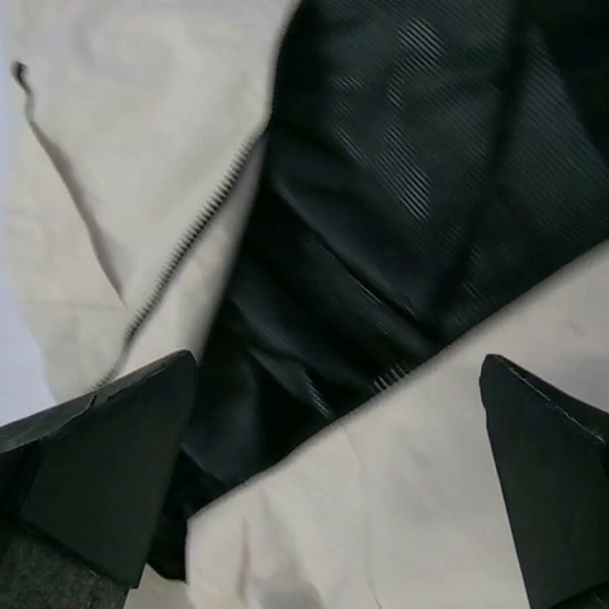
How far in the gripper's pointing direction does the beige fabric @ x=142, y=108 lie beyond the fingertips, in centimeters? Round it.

about 22cm

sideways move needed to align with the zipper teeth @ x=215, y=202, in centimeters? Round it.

left 8cm

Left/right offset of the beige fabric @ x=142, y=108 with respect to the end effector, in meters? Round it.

left 0.13m

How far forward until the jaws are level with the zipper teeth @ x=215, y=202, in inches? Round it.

about 6in

